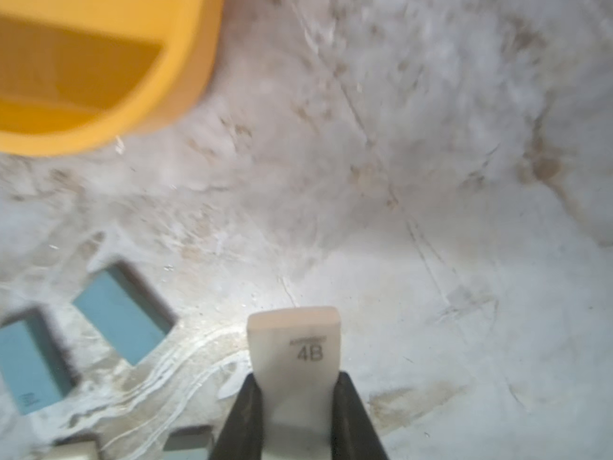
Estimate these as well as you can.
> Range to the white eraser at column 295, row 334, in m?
roughly 0.087 meters
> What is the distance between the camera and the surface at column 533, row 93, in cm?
roughly 15.7 centimeters
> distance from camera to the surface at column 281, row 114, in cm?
roughly 15.2 centimeters
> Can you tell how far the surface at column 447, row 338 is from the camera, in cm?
roughly 17.9 centimeters
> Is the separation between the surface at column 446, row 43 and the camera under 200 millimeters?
yes
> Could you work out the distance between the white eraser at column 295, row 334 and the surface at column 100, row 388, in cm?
roughly 15.0 centimeters
